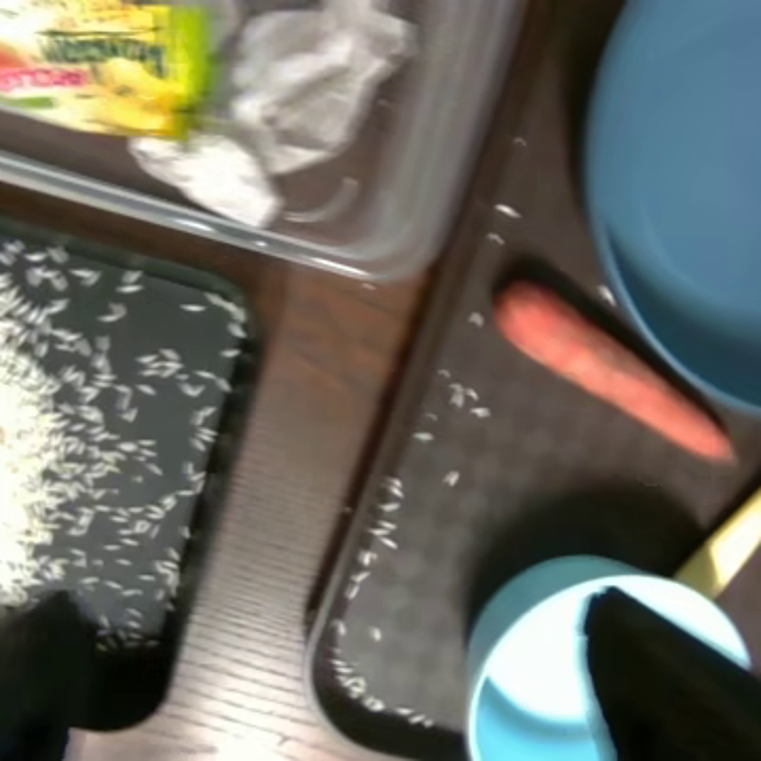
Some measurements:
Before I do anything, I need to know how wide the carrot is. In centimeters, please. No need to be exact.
2cm.

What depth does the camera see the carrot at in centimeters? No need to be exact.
27cm.

